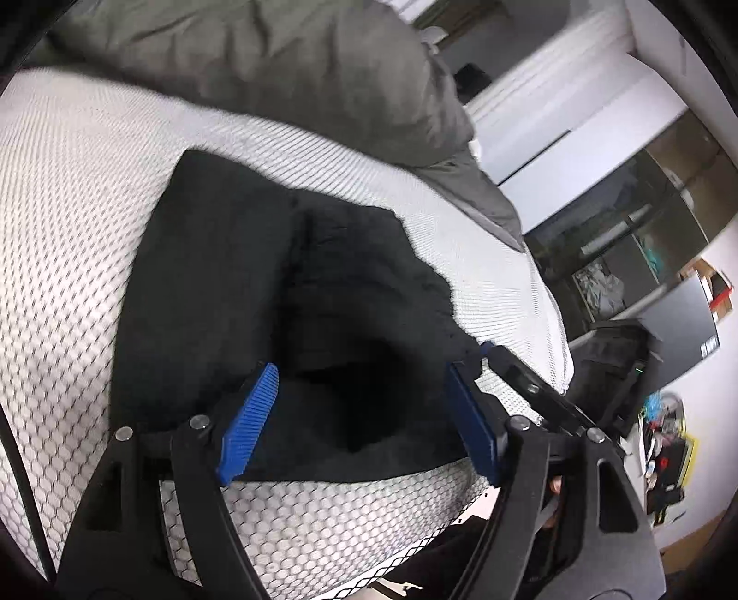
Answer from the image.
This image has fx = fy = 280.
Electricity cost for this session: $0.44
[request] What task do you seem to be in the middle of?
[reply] I seem to be folding or arranging a piece of black fabric on a bed-like surface.
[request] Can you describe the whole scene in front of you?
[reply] A piece of black fabric lies partly folded on a white, mesh-textured surface, with bunched grey bedding behind it. My dark gripper fingers with blue pads reach in from the bottom edge. On the right, the background shows shelves and a clutter of assorted items.
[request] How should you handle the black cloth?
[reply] Pinch it gently by an edge and move slowly so it doesn't bunch up or snag.
[request] dist pixel [192, 83] to the grey duvet @ [286, 69]? Reply in plain English.
[reply] Roughly 154 mm in a straight line.
[request] Which is nearer to the camera, would you say: pixel [488, 429] or the grey duvet @ [286, 69]? Reply in plain English.
[reply] Pixel [488, 429], I think.
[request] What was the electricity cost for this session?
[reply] The electricity cost for this session was $0.44.
